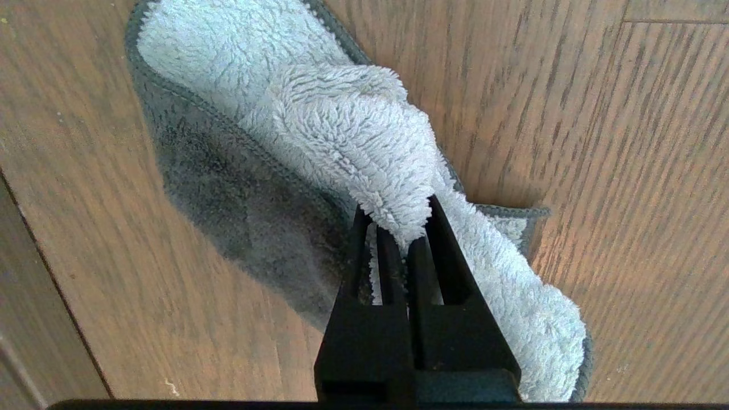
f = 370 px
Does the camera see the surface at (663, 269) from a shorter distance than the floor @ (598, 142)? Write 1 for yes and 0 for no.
0
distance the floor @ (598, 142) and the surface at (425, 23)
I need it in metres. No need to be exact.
0.07
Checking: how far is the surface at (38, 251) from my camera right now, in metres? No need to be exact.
0.17
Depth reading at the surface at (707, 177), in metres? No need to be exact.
0.13
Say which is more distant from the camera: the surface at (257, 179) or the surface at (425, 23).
surface at (257, 179)
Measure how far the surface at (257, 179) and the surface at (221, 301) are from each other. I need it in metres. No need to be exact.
0.07
